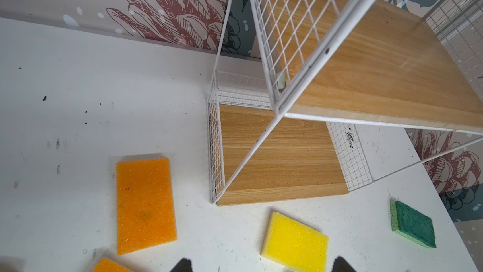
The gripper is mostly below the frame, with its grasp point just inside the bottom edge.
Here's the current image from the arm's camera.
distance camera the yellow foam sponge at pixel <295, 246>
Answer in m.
About 0.323 m.

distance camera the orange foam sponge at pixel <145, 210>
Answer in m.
About 0.262 m.

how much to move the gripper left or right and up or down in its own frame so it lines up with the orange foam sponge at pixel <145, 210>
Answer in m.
0.155 m left and 0.092 m down.

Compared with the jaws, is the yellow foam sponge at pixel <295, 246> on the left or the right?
Right.

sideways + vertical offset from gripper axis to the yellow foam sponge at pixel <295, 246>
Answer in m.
0.060 m right and 0.184 m down.

